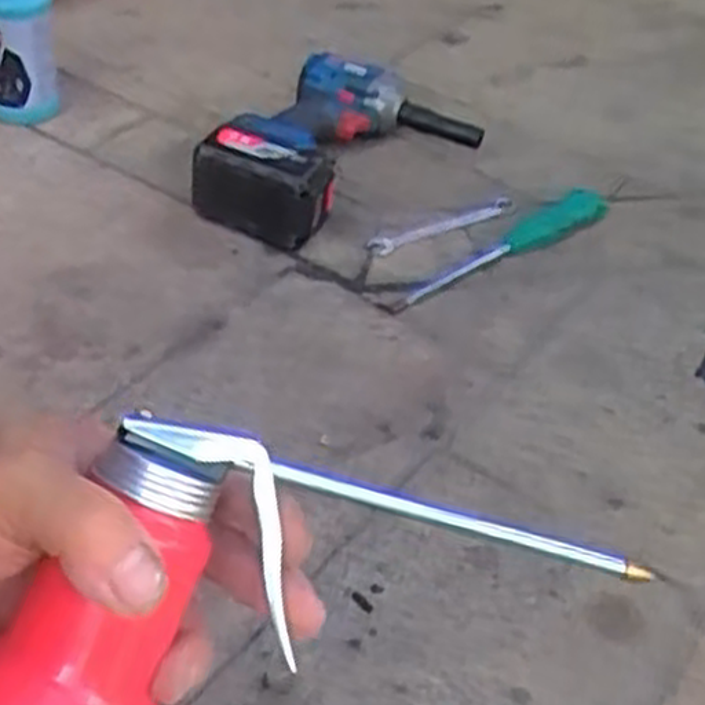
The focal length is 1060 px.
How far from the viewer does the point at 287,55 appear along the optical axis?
3.584 feet

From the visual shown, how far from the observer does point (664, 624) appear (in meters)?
0.651

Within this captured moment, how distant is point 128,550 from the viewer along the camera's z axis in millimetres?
296

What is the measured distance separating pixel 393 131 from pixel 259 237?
0.202 metres

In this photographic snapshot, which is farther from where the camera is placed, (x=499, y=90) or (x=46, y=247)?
(x=499, y=90)

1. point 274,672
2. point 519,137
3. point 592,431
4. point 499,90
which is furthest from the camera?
point 499,90

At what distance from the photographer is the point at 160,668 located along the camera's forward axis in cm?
32.7

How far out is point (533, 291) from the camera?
2.858 ft

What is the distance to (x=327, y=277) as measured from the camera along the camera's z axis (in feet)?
2.868

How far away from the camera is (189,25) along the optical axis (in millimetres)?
1175

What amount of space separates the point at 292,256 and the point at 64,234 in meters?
0.193

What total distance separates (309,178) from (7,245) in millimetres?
259

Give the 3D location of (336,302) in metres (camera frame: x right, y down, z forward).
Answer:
(-0.013, -0.041, 0.858)

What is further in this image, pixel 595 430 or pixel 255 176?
pixel 255 176

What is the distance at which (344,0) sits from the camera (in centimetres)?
128.0

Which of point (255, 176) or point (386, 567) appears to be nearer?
point (386, 567)

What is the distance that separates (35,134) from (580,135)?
0.528 metres

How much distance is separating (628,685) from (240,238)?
0.471 meters

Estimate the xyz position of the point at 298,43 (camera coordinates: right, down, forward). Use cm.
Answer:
(-5.8, -33.3, 111.8)

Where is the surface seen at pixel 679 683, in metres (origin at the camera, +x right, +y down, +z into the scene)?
(0.185, 0.187, 0.622)

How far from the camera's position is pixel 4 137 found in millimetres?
979

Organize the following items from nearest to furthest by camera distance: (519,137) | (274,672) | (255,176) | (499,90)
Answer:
1. (274,672)
2. (255,176)
3. (519,137)
4. (499,90)

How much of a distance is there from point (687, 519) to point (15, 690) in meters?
0.507
